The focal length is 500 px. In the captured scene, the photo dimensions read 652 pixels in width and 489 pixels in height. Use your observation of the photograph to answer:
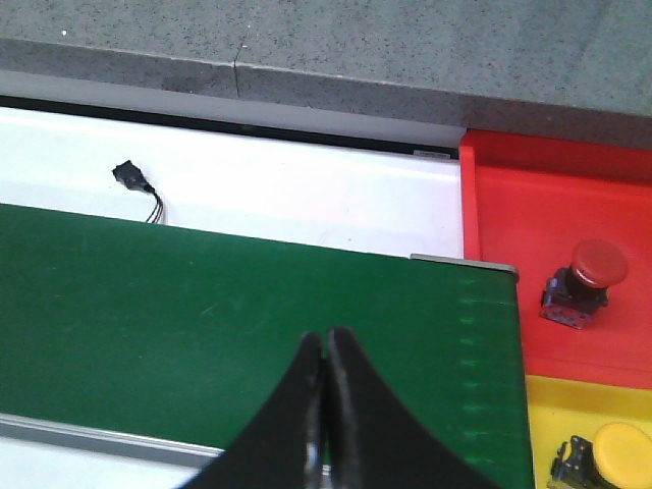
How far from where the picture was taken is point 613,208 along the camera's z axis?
1.573 ft

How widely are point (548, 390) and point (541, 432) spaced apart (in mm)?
30

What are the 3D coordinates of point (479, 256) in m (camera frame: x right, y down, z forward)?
(0.124, 0.019, 0.413)

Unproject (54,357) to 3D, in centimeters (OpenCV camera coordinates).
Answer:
(-17.3, 7.8, 31.7)

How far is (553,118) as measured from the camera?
1.445 feet

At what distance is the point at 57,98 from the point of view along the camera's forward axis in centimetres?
54.6

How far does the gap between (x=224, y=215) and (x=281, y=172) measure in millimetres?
75

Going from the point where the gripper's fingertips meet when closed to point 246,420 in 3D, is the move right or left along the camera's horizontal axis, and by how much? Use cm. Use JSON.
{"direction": "left", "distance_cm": 5.0}

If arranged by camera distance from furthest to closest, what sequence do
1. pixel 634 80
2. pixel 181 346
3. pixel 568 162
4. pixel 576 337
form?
pixel 568 162, pixel 634 80, pixel 576 337, pixel 181 346

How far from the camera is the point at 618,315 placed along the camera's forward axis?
1.357 feet

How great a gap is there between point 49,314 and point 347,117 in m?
0.311

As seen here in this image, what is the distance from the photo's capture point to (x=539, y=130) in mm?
453

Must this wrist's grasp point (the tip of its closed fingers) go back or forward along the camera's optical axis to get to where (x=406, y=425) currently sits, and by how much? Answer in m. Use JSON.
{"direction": "back", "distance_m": 0.042}

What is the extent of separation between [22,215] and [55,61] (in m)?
0.188

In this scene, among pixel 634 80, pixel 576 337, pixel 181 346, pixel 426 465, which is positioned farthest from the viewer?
pixel 634 80

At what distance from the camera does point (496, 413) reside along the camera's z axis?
0.991ft

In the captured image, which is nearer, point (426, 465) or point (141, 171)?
point (426, 465)

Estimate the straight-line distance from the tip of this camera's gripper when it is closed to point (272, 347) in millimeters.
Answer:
214

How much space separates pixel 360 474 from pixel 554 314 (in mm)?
383

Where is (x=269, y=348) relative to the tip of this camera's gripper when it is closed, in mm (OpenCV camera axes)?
(-39, 43, 206)

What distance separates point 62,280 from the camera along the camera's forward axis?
0.348 metres

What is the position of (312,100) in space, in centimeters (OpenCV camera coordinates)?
(-1.6, -12.5, 46.8)

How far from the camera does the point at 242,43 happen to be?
471 millimetres

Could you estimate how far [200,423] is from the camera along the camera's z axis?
0.973 ft

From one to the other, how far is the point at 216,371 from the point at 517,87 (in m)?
0.342

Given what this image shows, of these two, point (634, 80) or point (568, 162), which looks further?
point (568, 162)

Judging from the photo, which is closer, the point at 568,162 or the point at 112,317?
the point at 112,317
